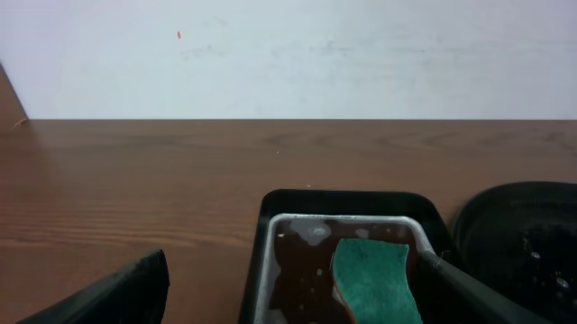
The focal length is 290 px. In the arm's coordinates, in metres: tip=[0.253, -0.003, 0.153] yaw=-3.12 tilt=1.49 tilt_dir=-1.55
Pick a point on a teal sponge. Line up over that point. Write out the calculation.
Teal sponge: pixel (374, 275)
Where the gripper would land: below the image
Gap right in the image ≈ 0.073 m
Gap up in the image ≈ 0.098 m
Image right, in the arm's axes = (cos(yaw), sin(yaw)) = (cos(-3.12), sin(-3.12)) = (-1.000, -0.022)
Image up, in the arm's axes = (-sin(yaw), cos(yaw)) = (0.022, -1.000)
Move = gap right × image right + gap up × image up = 0.073 × (-1.000, -0.022) + 0.098 × (0.022, -1.000) = (-0.071, -0.100) m
New position = tip + move = (0.253, -0.003) + (-0.071, -0.100) = (0.182, -0.103) m
Distance to move = √((-0.071)² + (-0.100)²) = 0.123 m
Lined up before the move (within 0.02 m)? 0.123 ≥ 0.02, so no
